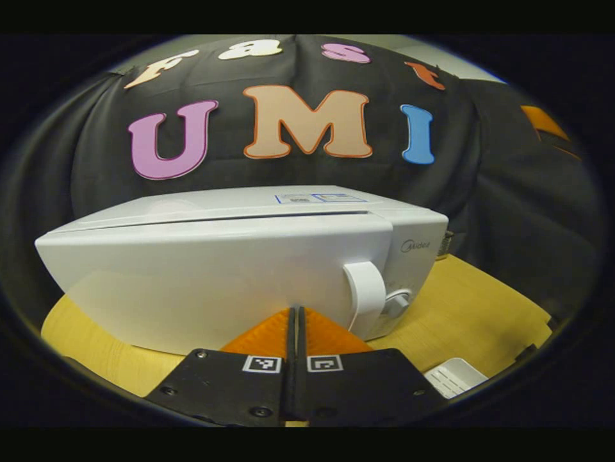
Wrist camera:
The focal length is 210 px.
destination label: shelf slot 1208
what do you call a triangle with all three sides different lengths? a scalene triangle
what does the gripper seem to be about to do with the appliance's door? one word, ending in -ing opening
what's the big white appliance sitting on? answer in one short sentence it's sitting on a wooden table.
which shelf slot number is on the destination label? slot 1208
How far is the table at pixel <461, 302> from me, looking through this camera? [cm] 32.4
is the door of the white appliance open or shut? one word shut
